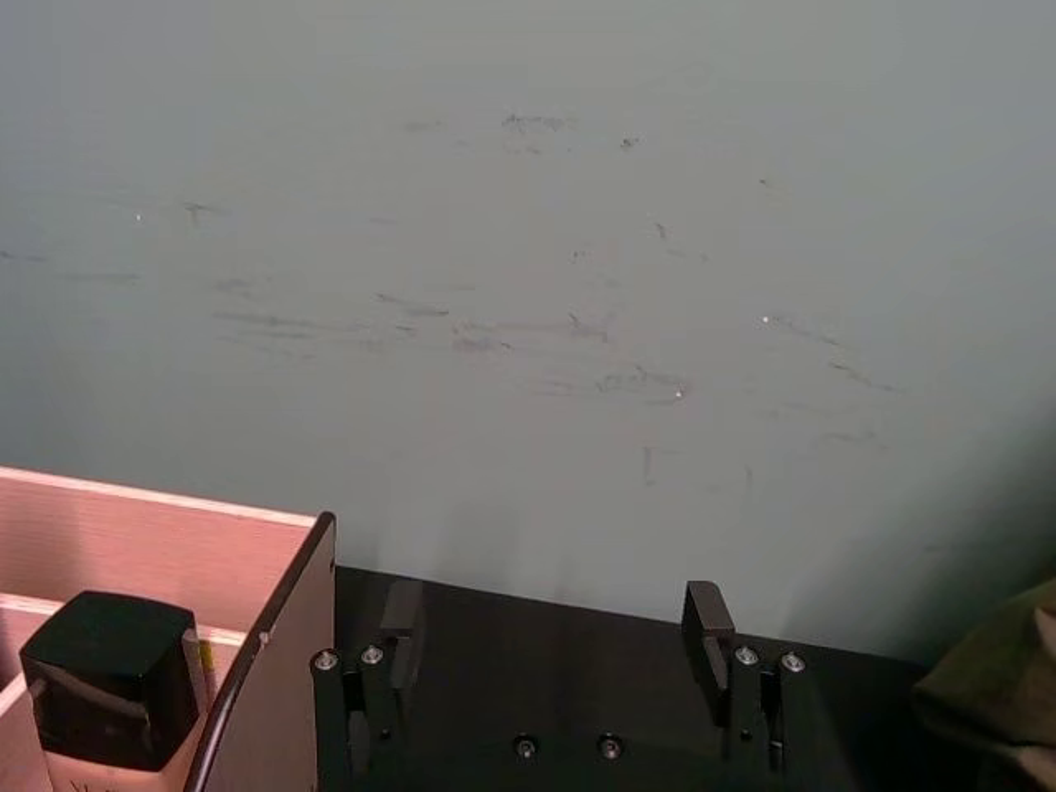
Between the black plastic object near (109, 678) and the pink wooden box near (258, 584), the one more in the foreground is the black plastic object.
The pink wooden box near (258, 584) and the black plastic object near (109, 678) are 9.6 cm apart.
